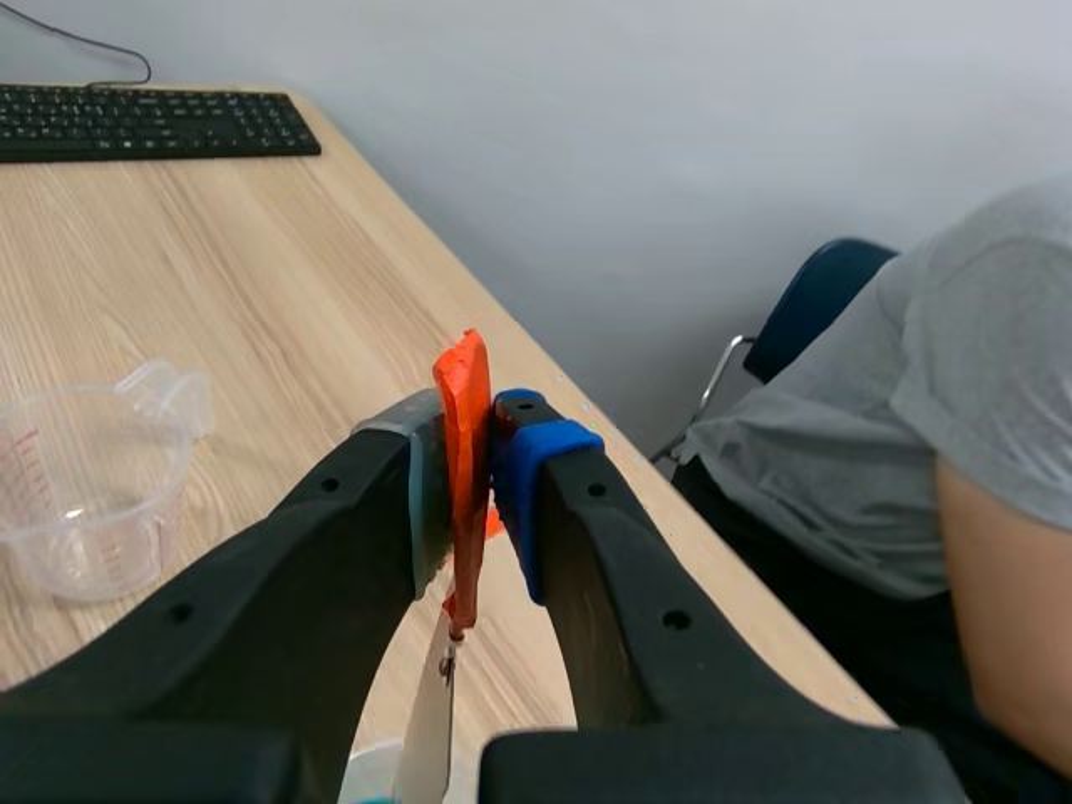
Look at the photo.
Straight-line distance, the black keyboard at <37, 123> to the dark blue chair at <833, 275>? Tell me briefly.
Looks like 86.2 cm.
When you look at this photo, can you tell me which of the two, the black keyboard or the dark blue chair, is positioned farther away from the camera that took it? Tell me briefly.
The dark blue chair is the more distant one.
